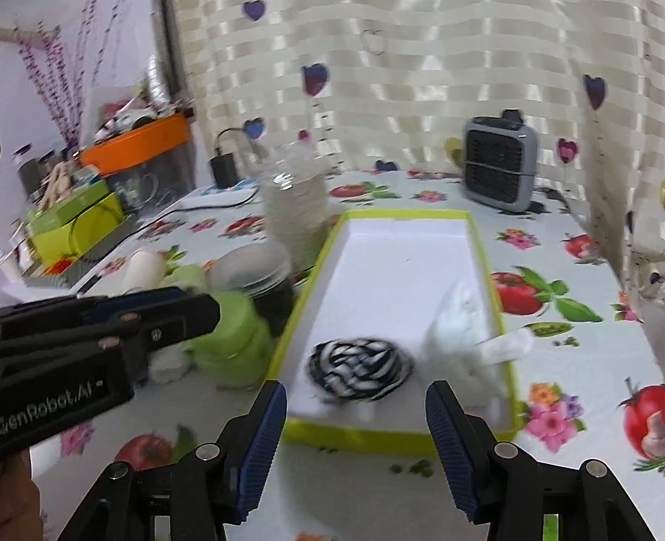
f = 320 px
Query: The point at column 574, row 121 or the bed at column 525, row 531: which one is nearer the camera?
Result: Not in view
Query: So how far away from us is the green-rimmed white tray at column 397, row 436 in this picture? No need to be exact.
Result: 0.15 m
